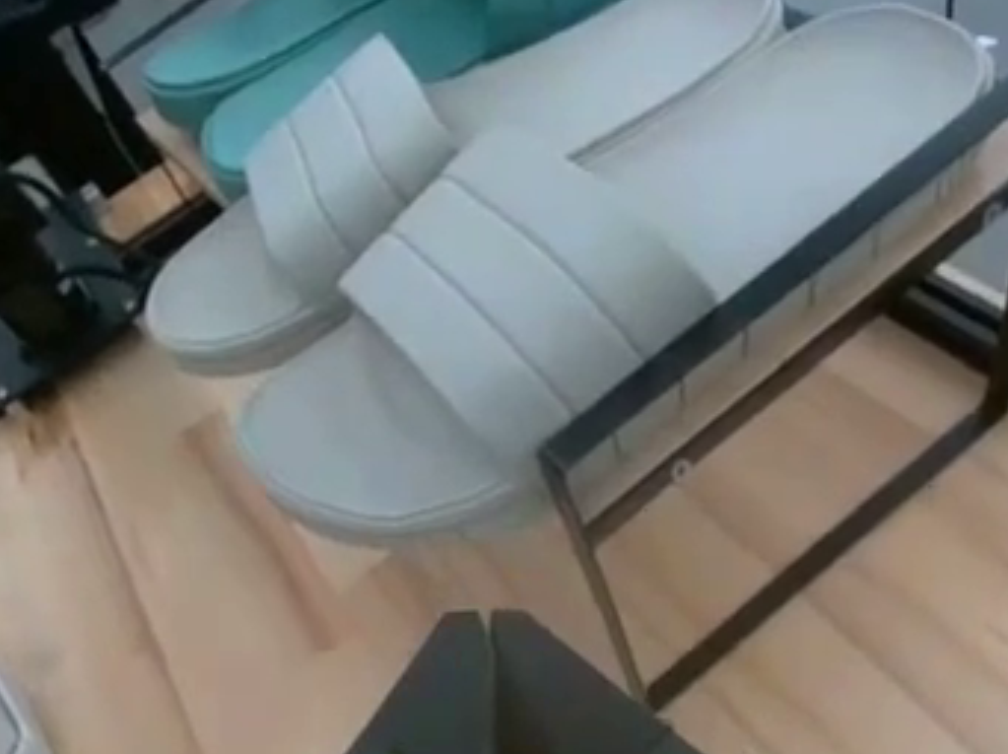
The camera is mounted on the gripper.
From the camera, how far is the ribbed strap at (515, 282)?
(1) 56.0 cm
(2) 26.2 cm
(2) 26.2 cm

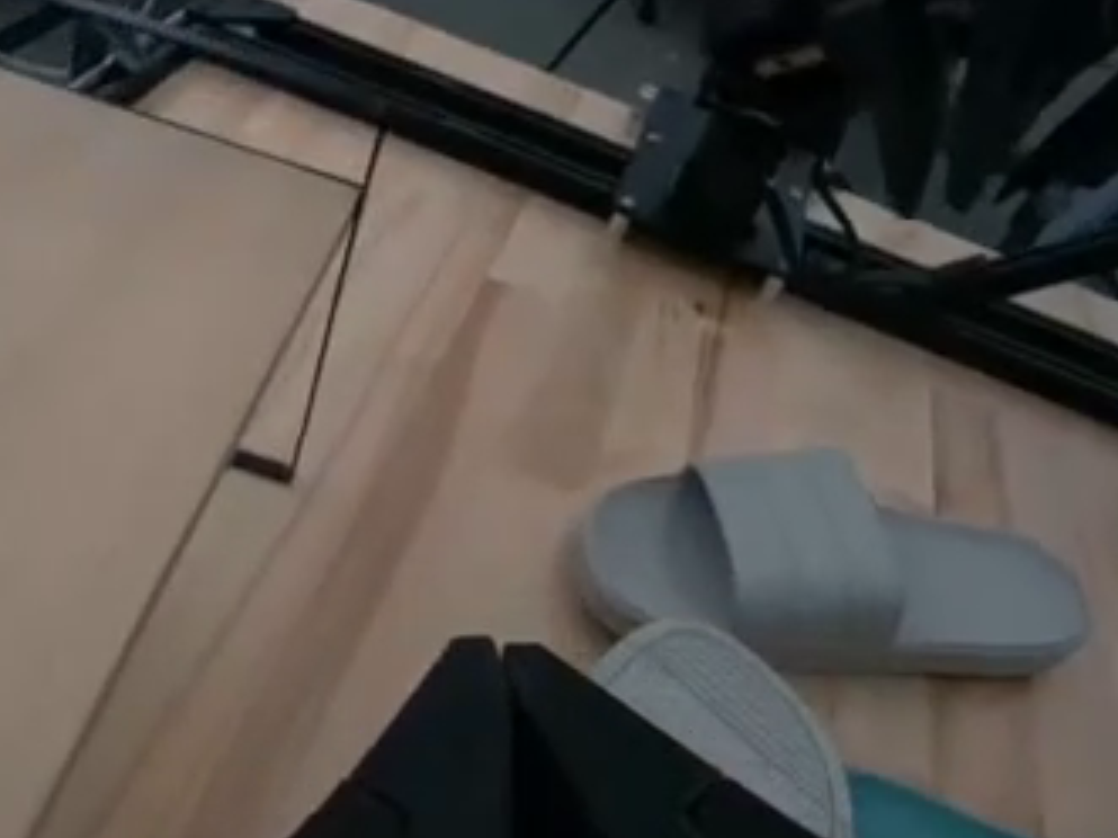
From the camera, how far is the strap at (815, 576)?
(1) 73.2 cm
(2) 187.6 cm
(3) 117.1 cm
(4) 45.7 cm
(4) 45.7 cm

